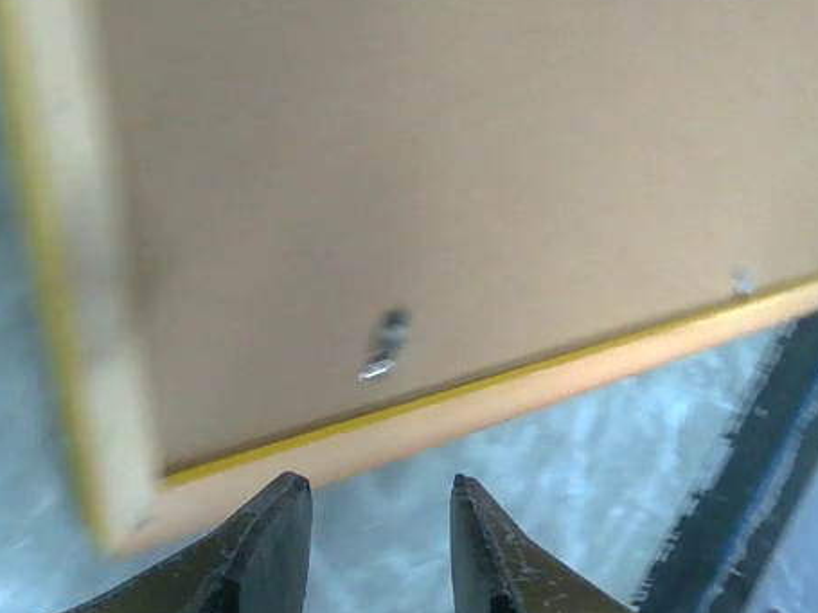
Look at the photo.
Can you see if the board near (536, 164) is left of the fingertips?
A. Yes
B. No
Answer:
B
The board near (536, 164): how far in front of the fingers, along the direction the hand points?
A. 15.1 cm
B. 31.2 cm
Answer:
A
